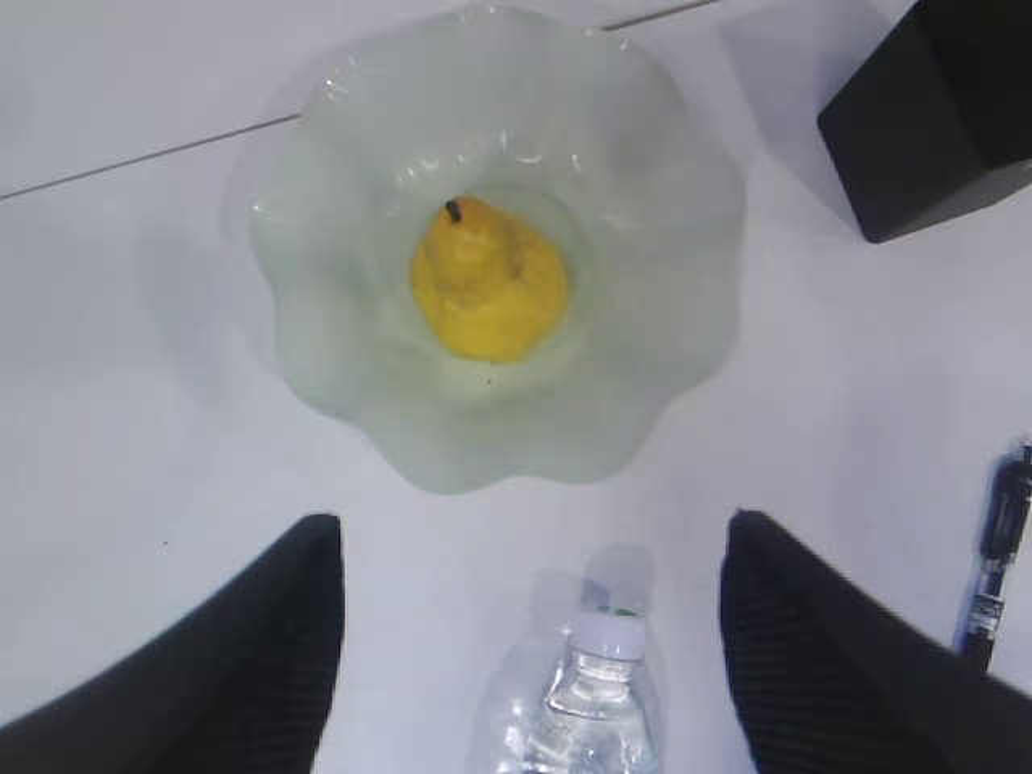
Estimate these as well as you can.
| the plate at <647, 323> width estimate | 20.8cm. |
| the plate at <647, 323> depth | 37.5cm. |
